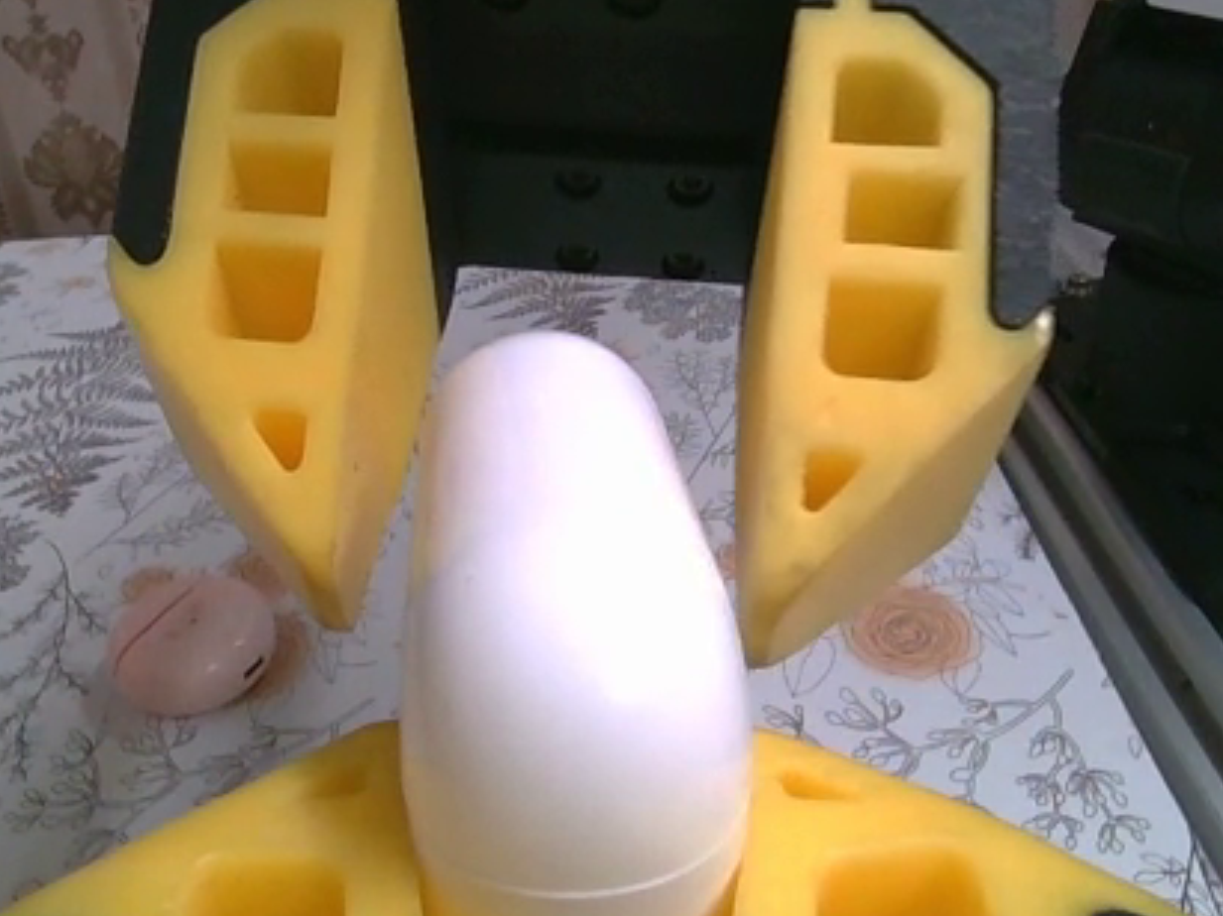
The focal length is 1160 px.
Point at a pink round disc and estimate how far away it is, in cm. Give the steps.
Pixel: (200, 640)
Edges: (113, 623), (269, 665)
Span in the image = √((269 - 113)² + (665 - 623)²) = 162 px
True span ≈ 5.0 cm
Depth = focal length · true span / span in the image = 1160 · 5.0 / 162 = 35.8 cm
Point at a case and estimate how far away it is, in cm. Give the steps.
Pixel: (575, 634)
Edges: (403, 704), (745, 704)
Span in the image = 745 - 403 = 342 px
True span ≈ 2.0 cm
Depth = focal length · true span / span in the image = 1160 · 2.0 / 342 = 6.8 cm
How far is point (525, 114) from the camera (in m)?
0.158
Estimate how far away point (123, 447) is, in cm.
47.1
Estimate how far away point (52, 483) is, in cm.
45.4
